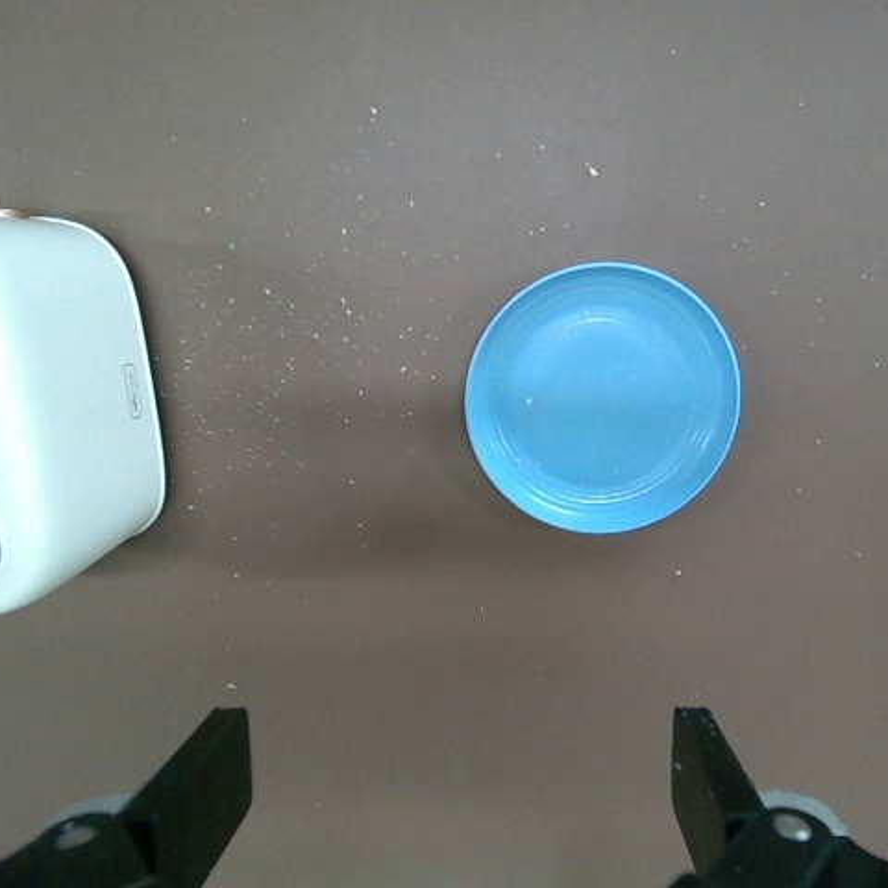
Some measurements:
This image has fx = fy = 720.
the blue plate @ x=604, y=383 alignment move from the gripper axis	right: 0.079m, then up: 0.080m
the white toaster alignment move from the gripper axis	left: 0.248m, then up: 0.044m
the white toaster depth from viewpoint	0.387m
